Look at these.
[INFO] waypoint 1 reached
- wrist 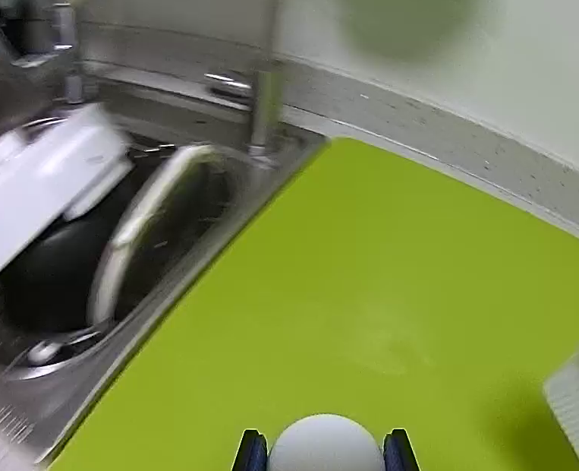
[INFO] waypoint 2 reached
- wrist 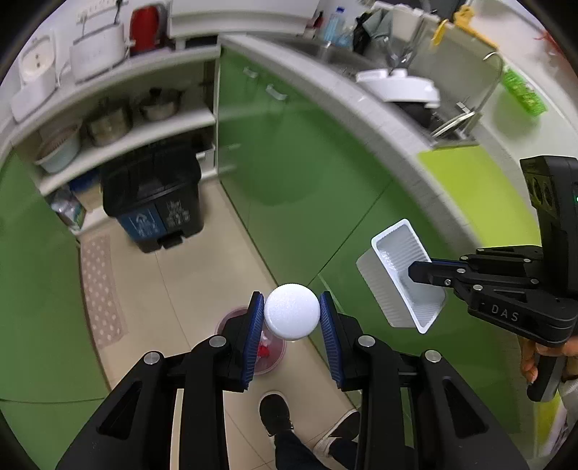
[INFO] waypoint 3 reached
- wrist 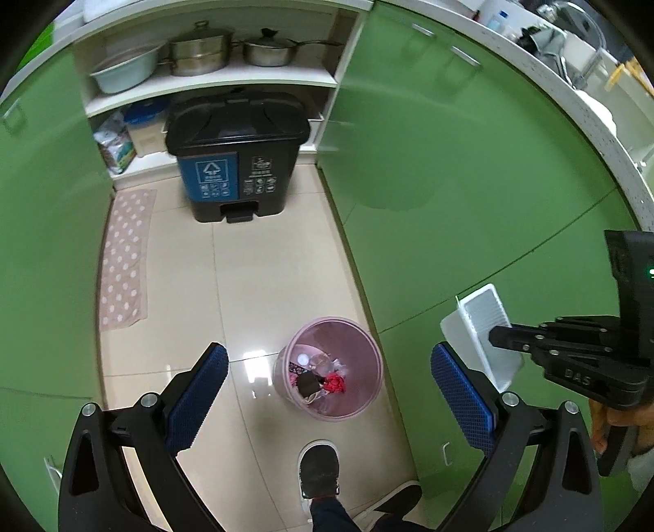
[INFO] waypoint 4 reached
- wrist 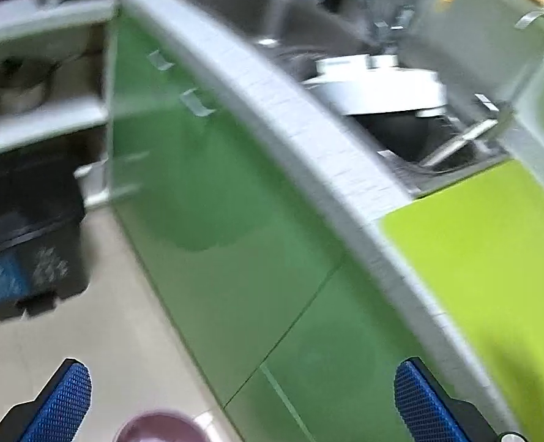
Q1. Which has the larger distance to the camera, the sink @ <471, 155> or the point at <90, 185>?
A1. That would be the point at <90, 185>.

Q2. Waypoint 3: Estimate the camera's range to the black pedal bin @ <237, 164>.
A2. I'd estimate 620 millimeters.

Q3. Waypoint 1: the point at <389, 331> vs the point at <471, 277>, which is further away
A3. My answer is the point at <471, 277>.

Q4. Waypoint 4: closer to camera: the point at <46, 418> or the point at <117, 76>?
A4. The nearer one is the point at <46, 418>.

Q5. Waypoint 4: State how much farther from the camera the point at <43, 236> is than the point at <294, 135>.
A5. by 360 millimeters

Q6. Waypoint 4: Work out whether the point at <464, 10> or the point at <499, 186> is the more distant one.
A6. I think the point at <464, 10>.

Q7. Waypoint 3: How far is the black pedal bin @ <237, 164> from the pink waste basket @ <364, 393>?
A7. It's about 672 millimeters.

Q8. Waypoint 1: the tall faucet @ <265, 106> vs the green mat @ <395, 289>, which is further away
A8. Probably the tall faucet.

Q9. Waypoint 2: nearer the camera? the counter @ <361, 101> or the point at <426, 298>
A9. the point at <426, 298>

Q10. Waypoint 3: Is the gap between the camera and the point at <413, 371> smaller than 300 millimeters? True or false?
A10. false

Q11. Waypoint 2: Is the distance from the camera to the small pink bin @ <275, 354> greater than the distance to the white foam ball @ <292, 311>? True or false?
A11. true

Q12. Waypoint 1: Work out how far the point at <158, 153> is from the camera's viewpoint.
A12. It's about 469 millimeters away.

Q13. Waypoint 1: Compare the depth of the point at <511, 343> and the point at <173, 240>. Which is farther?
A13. The point at <173, 240> sits farther back.

